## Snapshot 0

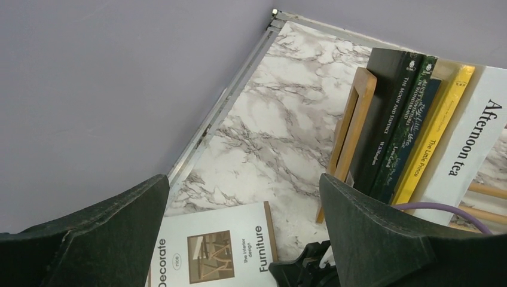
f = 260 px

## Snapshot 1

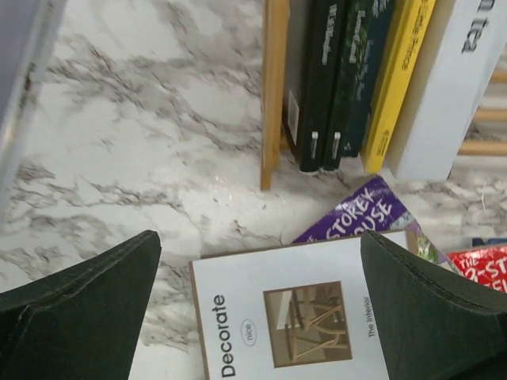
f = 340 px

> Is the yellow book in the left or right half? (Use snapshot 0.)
right
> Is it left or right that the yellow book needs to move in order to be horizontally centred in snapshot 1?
left
